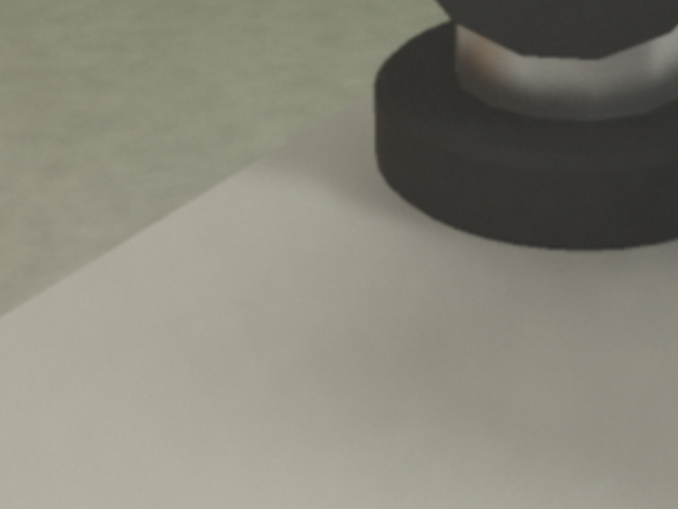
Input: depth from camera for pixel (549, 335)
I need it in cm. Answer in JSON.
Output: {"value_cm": 50.8}
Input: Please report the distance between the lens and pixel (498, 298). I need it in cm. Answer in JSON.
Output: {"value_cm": 52.7}
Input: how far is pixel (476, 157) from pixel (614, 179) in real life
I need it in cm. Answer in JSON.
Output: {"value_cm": 4.4}
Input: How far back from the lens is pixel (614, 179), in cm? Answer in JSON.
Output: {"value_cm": 53.4}
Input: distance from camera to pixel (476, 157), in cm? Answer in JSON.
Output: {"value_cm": 54.3}
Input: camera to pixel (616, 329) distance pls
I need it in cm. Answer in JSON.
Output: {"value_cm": 51.0}
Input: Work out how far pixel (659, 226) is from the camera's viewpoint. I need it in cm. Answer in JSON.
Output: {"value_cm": 54.5}
